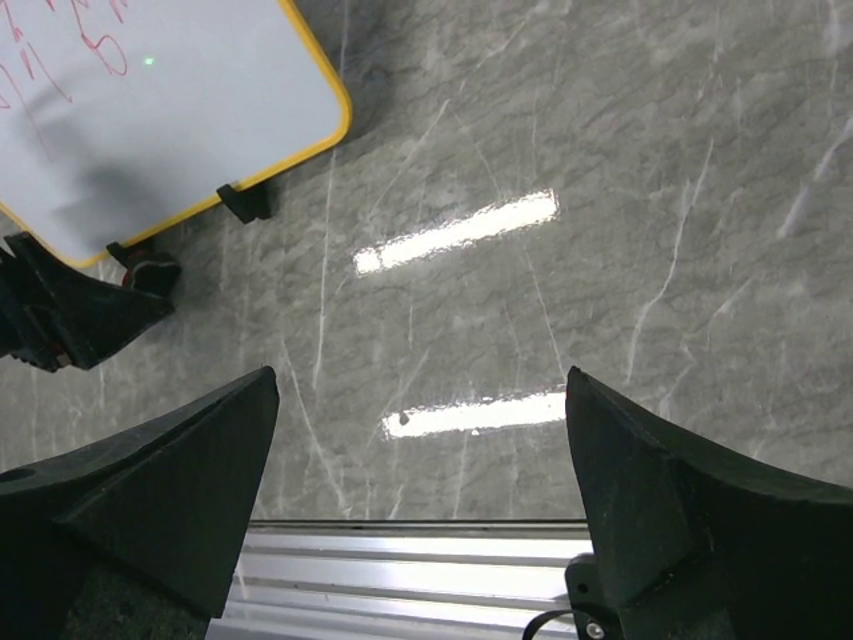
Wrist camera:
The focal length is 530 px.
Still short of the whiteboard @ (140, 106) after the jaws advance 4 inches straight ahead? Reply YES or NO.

YES

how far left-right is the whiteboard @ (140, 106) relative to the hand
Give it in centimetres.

19.4 left

